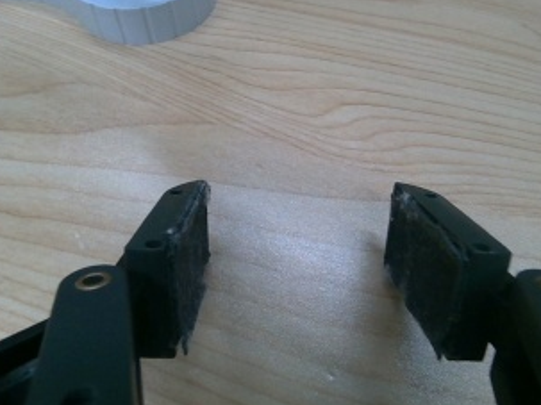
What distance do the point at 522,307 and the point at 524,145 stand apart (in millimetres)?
90

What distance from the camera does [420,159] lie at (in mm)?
127

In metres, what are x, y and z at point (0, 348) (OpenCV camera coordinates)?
(-0.044, 0.024, 0.062)

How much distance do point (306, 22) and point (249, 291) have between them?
11.5 cm

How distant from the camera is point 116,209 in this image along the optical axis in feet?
0.379

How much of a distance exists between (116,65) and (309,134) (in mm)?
79

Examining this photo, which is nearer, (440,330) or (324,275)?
(440,330)

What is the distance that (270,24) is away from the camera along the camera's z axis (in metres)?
0.158

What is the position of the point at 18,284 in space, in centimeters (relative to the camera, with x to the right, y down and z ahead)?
(-6.8, 2.2, 10.4)

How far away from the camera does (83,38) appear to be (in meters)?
0.153

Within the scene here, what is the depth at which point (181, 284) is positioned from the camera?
0.235 feet

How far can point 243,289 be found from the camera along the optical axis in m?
0.104

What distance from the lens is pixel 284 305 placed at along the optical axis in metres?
0.102

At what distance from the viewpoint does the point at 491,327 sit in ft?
0.229

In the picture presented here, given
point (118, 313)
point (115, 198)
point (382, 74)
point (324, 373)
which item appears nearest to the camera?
point (118, 313)

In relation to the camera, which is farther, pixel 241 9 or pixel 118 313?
pixel 241 9

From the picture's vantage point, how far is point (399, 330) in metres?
0.100

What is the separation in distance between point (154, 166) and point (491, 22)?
0.491 ft

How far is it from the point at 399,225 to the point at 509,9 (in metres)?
0.138

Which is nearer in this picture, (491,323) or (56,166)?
(491,323)

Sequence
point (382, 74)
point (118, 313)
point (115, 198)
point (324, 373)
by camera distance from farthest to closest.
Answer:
point (382, 74), point (115, 198), point (324, 373), point (118, 313)

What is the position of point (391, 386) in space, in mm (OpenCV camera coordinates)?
(29, 44, 94)

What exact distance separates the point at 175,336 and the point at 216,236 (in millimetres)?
43
